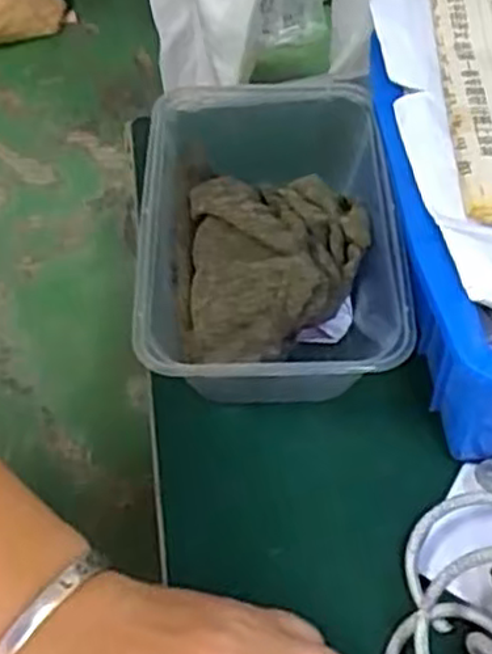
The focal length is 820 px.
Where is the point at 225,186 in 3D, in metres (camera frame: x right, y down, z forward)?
(-0.010, -0.065, 0.376)

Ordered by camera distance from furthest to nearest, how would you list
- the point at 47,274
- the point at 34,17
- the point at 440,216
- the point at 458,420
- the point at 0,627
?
the point at 34,17
the point at 47,274
the point at 458,420
the point at 440,216
the point at 0,627

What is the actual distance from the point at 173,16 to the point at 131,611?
3.856 feet

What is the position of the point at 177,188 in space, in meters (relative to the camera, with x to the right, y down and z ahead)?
(-0.033, -0.067, 0.391)

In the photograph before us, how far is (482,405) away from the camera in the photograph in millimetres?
334

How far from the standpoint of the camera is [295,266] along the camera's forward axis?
331 millimetres

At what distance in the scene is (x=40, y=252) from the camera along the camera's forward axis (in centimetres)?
134.4

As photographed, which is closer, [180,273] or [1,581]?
[1,581]

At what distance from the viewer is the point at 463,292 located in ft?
0.947

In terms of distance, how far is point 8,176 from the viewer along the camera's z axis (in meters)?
1.471

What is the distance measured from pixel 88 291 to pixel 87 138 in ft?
1.273

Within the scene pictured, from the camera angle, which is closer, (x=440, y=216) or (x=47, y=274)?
(x=440, y=216)

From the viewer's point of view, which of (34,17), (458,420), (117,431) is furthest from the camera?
(34,17)

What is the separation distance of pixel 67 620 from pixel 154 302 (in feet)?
0.415

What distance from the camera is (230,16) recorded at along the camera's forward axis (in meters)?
1.206

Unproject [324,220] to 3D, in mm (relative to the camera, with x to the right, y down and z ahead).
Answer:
(35, -47, 361)

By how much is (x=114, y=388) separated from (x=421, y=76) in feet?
2.802

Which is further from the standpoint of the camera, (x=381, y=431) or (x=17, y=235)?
(x=17, y=235)

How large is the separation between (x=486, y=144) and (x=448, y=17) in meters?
0.079

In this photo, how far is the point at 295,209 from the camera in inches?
14.39

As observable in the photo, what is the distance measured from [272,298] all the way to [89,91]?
1.401 m

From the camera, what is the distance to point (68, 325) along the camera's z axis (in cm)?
122.9

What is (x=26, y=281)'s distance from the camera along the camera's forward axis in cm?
131.9
